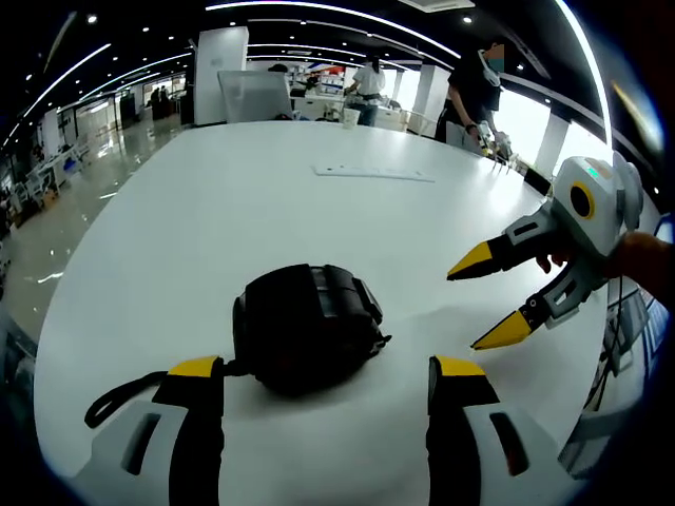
Operator: Seen from the camera, which is farther off, the point at (x=296, y=106) or the point at (x=498, y=303)?
Robot: The point at (x=296, y=106).
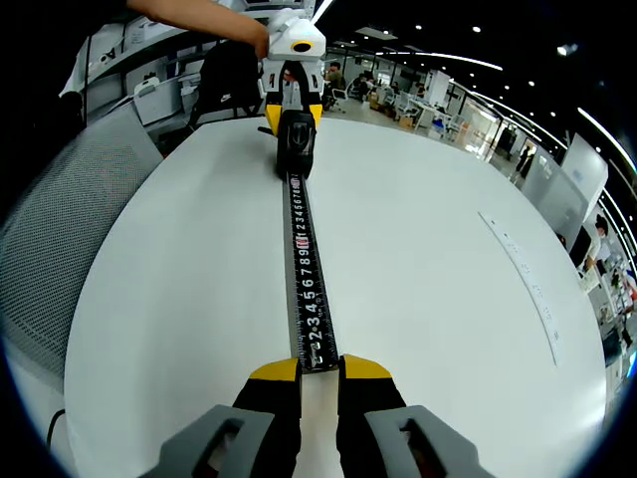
Operator: Seen from the camera, which is farther off, the point at (x=257, y=126) or the point at (x=400, y=414)?
Robot: The point at (x=257, y=126).
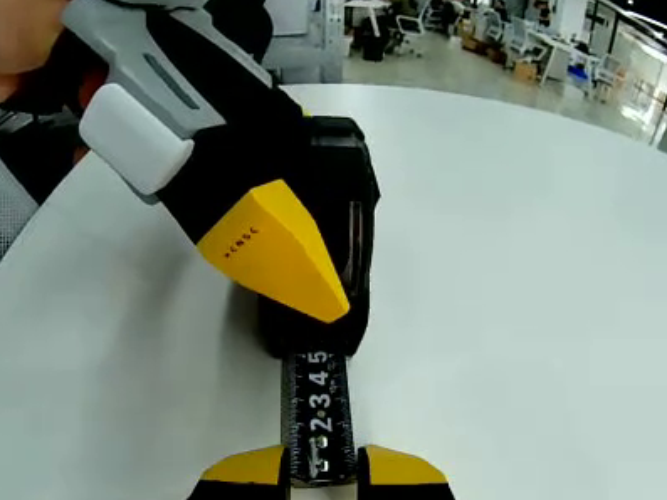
Operator: Seen from the camera, which is farther off, the point at (x=120, y=89) or the point at (x=489, y=463)?
Robot: The point at (x=489, y=463).
